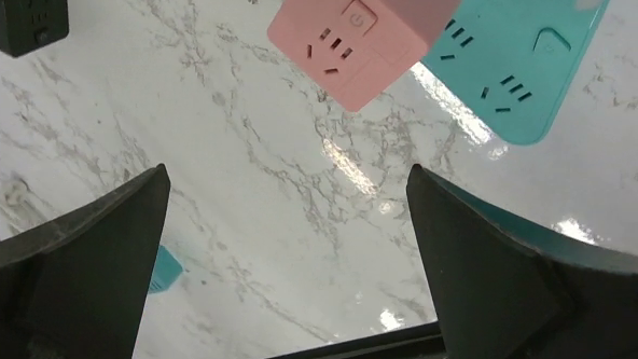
| axial distance tip to the small teal block at (168, 270) | 11.2 centimetres |
| the black socket cube horizontal offset from tool tip | left by 21.5 centimetres |
| side shift to align with the small teal block at (168, 270) | left by 14.9 centimetres |
